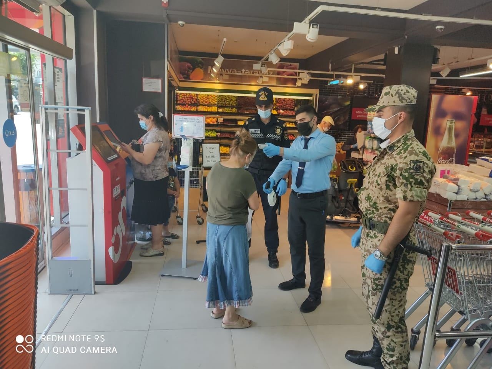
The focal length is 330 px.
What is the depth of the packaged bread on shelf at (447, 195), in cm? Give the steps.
Endpoints: (438, 192), (456, 197)
Real size ≈ 21.5 cm
Size in the image = √((456 − 438)² + (197 − 192)²) = 19 px
Distance = focal length × real size / size in the image = 330 × 21.5 / 19 = 373.4 cm
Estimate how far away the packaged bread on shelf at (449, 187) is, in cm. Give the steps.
Endpoints: (439, 183), (457, 190)
Real size ≈ 21.9 cm
Size in the image = √((457 − 439)² + (190 − 183)²) = 19 px
Distance = focal length × real size / size in the image = 330 × 21.9 / 19 = 380.4 cm
